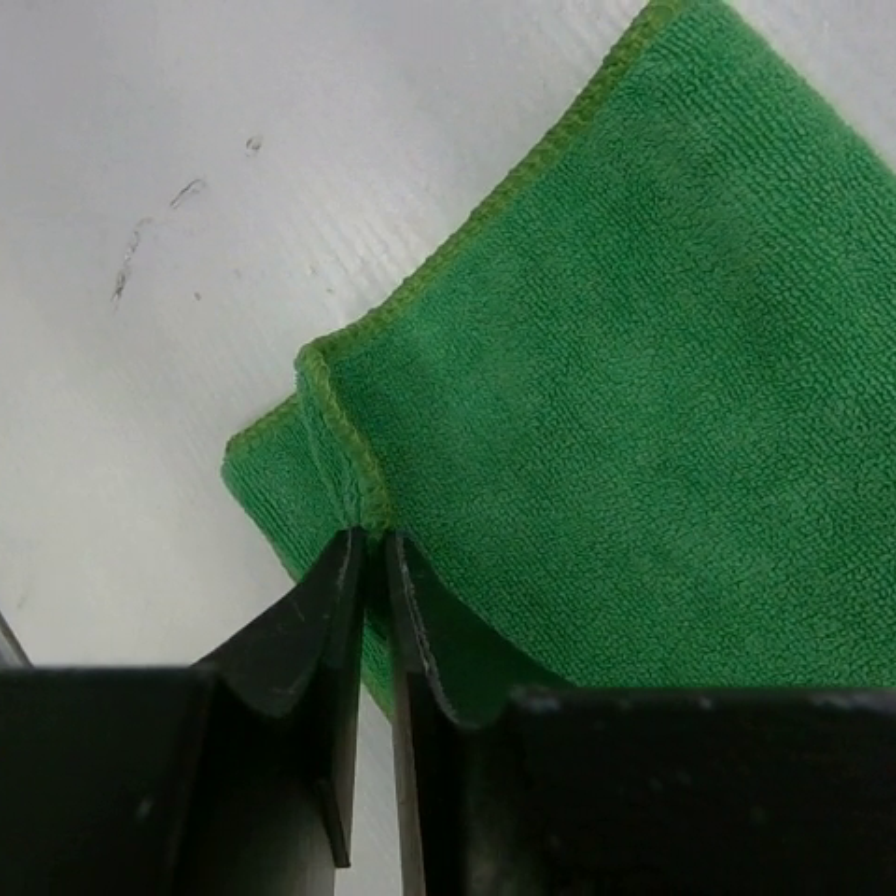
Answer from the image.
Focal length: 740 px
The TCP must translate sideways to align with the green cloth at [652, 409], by 6 cm right.
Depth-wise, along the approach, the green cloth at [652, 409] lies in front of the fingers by 2 cm.
